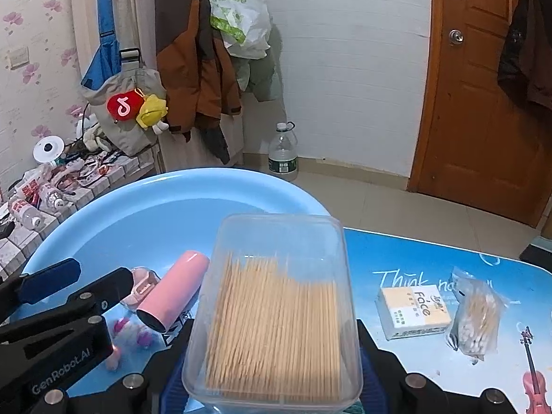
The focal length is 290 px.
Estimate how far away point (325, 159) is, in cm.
157.1
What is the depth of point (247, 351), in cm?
10.0
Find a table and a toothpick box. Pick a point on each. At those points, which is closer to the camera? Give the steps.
Table: pixel (476, 390), depth ≈ 18.1 cm
Toothpick box: pixel (277, 316), depth ≈ 11.2 cm
Comparison: 11.2 < 18.1
Closer to the camera: toothpick box
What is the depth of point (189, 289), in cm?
25.8
